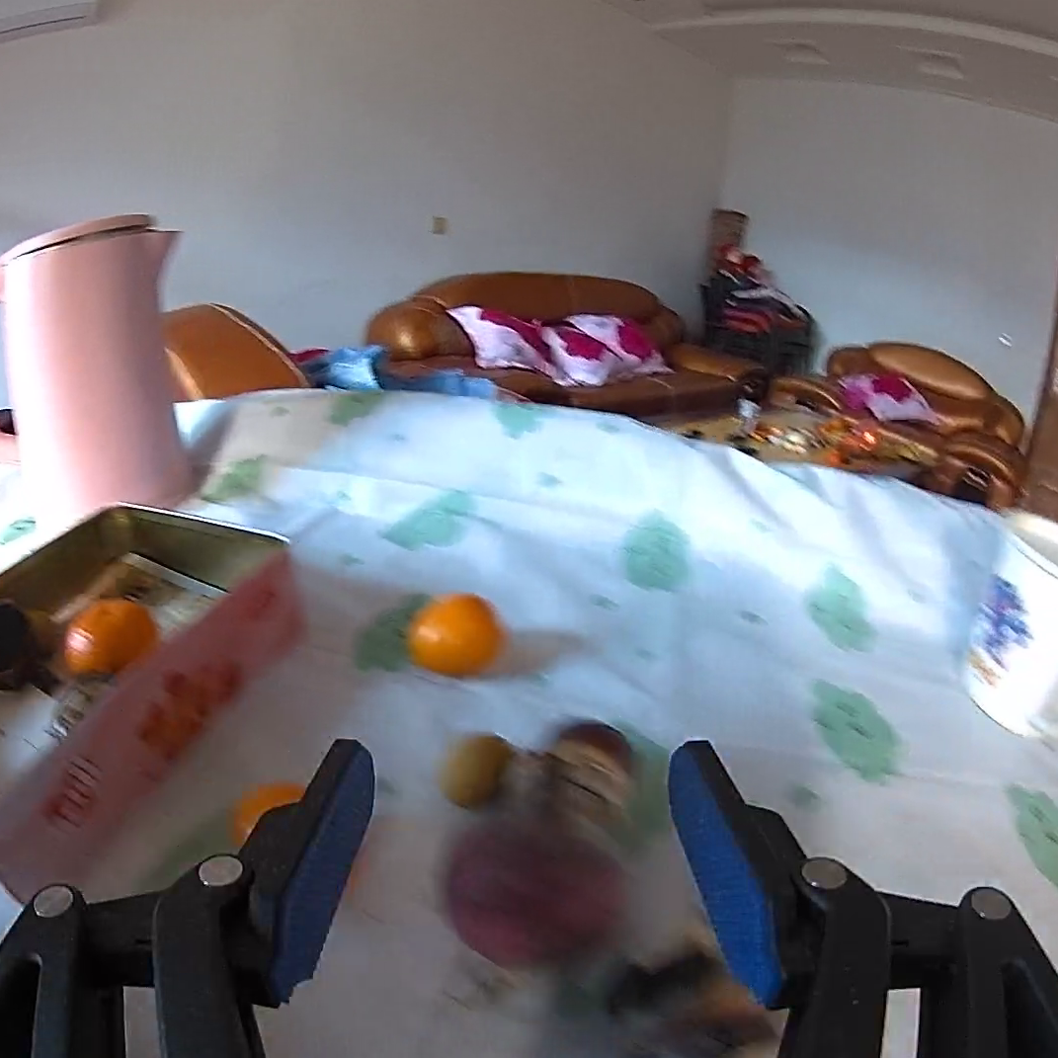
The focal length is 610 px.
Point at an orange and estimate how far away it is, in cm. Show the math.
Position in the image: (452, 638)
Edges: (408, 635), (504, 635)
Apparent size = 504 - 408 = 96 px
Real size ≈ 4.2 cm
Distance from the camera = focal length * real size / apparent size = 610 * 4.2 / 96 = 26.7 cm
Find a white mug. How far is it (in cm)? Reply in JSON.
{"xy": [1029, 661], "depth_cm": 22.5}
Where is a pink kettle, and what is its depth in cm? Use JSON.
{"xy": [91, 379], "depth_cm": 31.9}
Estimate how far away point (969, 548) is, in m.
0.327
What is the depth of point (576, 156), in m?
2.860
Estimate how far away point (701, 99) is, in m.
3.185
